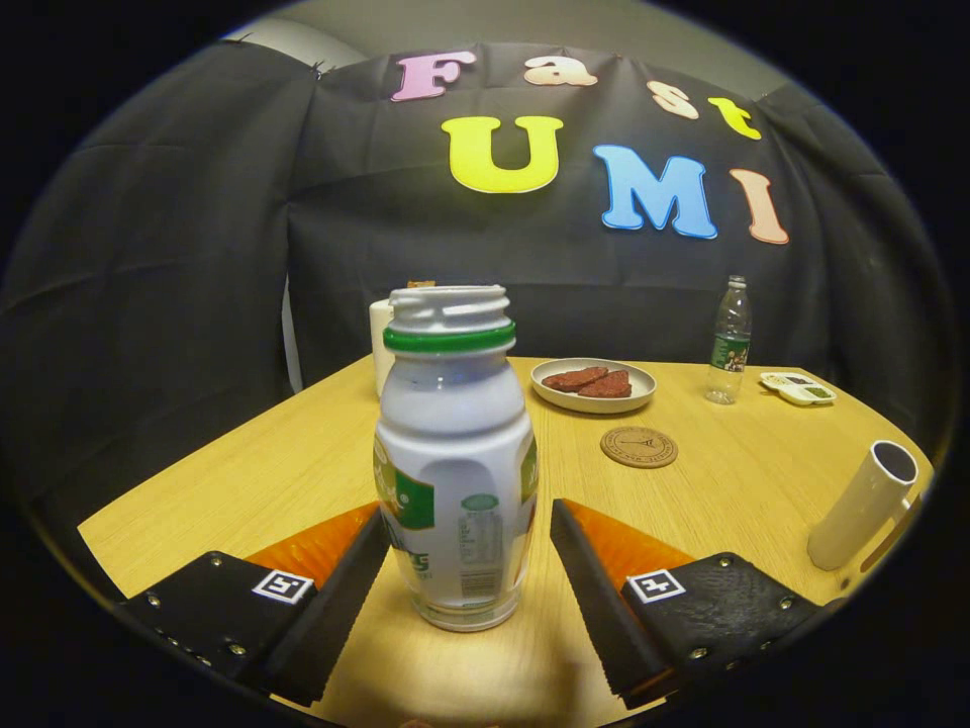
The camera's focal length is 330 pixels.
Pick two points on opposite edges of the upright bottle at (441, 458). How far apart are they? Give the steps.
Physical size ≈ 5.5 cm
Edge pixels: (373, 460), (536, 457)
Apparent size = √((536 - 373)² + (460 - 457)²) = 163 px
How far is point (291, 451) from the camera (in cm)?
33.0
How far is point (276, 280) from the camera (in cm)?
71.0
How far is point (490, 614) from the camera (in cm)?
12.6
